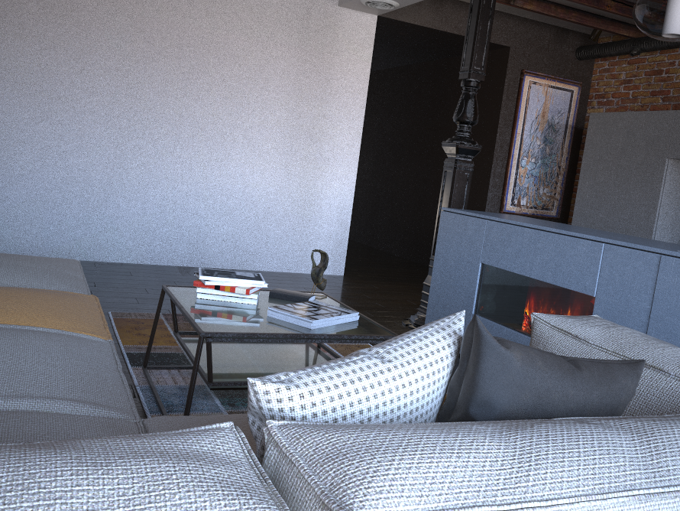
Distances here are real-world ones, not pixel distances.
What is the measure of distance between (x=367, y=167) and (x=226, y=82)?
405 cm

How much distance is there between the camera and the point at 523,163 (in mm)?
7016

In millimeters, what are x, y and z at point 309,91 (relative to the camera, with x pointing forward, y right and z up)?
(6010, -275, 1458)

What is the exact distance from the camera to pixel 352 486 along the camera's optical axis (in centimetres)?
75

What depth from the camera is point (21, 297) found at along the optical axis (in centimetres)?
236

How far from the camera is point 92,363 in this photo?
1858 millimetres

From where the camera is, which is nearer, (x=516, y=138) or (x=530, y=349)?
(x=530, y=349)

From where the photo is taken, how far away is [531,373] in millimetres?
1143

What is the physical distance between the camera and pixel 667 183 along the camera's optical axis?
554cm

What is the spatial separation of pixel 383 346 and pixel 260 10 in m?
5.15

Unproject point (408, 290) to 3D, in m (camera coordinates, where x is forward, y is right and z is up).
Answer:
(6.09, 0.61, -0.31)

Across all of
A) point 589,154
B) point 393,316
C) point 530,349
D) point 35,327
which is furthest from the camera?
point 589,154

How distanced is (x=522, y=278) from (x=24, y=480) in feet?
10.4

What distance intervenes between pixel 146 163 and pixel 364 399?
4.91 metres

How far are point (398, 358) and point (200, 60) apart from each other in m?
4.98

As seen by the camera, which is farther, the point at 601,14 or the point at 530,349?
the point at 601,14

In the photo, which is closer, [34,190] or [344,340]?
[344,340]

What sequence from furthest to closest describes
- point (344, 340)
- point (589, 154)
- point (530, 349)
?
point (589, 154), point (344, 340), point (530, 349)

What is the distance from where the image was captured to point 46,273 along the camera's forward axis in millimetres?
2982

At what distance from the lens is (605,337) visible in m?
1.82

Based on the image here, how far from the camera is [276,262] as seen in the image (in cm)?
616

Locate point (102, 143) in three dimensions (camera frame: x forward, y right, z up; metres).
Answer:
(5.39, -1.90, 0.89)

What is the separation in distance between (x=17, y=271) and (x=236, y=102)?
321 cm
